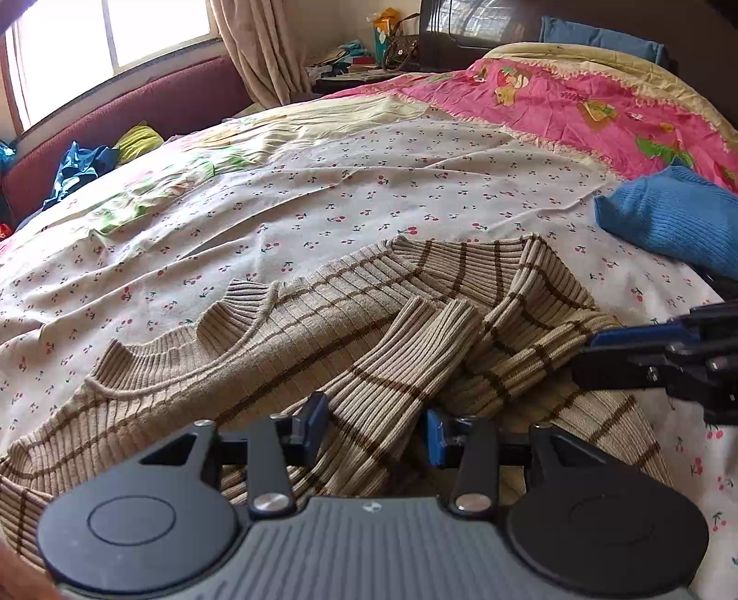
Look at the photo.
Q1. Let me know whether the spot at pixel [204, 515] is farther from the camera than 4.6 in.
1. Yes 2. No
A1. 2

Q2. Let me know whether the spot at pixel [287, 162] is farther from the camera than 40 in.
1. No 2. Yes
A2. 1

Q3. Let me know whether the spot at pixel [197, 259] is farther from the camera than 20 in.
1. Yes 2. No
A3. 2

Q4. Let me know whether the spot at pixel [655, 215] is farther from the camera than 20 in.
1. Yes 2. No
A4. 2

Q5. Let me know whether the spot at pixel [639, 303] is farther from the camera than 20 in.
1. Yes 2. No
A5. 2

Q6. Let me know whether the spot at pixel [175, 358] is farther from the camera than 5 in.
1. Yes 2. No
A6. 1

